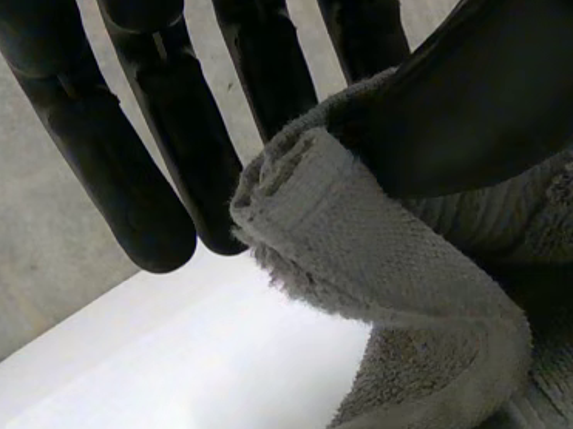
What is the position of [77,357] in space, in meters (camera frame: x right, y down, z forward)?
(-0.162, 0.112, 0.476)

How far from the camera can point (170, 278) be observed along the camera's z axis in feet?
1.71

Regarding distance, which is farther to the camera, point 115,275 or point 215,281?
point 115,275

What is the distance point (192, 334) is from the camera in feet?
1.33

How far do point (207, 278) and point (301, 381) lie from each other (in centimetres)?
19.8

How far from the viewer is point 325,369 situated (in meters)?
0.29

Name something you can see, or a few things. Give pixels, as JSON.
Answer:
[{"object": "towel", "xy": [342, 243]}]

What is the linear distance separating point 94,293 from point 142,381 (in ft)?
0.72

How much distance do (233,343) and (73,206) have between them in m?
0.27

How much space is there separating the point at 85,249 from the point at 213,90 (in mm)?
188

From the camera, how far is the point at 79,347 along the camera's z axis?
1.622 feet

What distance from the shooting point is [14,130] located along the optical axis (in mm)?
536

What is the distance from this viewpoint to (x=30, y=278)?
0.56 meters

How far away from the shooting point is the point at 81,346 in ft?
1.63

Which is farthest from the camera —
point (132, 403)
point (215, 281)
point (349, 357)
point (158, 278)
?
point (158, 278)

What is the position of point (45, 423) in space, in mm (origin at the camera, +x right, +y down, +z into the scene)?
(-160, 140, 405)

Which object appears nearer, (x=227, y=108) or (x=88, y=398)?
(x=88, y=398)

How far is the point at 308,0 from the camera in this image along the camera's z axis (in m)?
0.57
